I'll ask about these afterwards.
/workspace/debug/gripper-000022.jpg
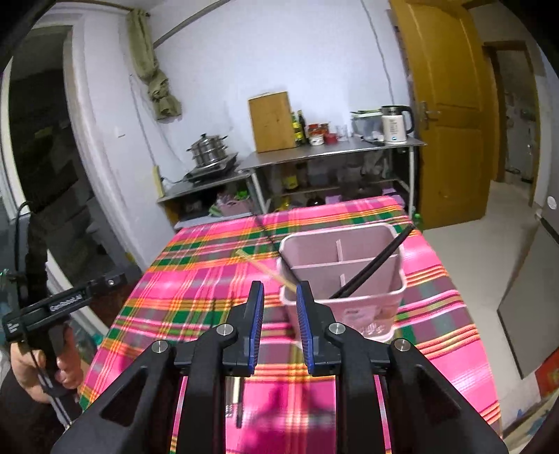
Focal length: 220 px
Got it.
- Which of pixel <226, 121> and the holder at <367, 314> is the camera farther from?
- Pixel <226, 121>.
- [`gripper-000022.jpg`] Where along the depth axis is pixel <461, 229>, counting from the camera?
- Depth: 1.31 m.
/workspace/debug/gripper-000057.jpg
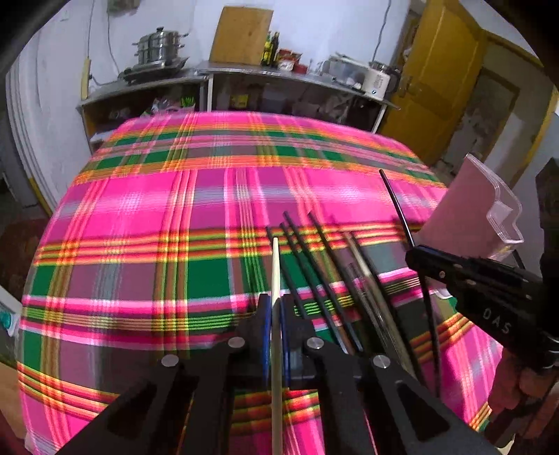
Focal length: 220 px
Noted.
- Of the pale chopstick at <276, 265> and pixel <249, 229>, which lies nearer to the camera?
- The pale chopstick at <276, 265>, it seems.
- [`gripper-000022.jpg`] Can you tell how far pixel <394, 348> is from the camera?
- 0.06 m or so.
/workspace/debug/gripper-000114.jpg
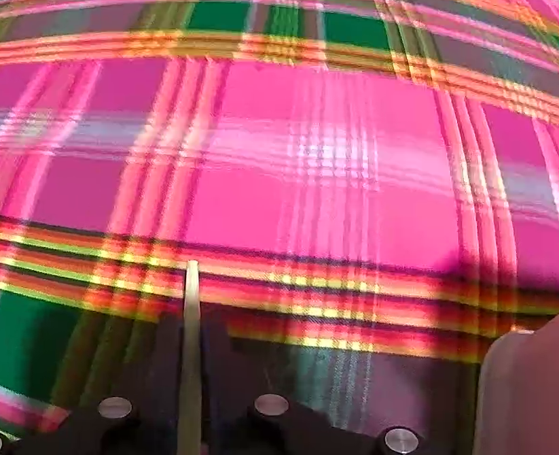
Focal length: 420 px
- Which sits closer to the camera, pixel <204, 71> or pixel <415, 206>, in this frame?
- Pixel <415, 206> sits closer.
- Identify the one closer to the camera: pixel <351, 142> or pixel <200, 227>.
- Pixel <200, 227>, I think.
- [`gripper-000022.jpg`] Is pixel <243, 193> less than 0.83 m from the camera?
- Nope
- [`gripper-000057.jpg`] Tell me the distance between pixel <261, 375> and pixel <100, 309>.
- About 0.15 m.
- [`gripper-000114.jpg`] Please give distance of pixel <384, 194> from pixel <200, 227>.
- roughly 0.07 m
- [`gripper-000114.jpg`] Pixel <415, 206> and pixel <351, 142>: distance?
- Somewhere around 0.04 m.
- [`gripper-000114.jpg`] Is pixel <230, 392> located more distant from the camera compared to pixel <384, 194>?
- Nope
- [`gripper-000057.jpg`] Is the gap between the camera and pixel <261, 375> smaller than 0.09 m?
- Yep
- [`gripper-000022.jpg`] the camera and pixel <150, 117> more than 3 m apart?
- Nope
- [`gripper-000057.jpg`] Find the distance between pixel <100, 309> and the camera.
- Looks like 0.13 m.
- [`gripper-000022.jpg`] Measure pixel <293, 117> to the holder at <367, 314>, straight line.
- I'd say 1.53 m.
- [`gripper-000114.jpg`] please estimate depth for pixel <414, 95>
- Somewhere near 0.20 m.
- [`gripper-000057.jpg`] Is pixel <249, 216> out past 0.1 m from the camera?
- Yep
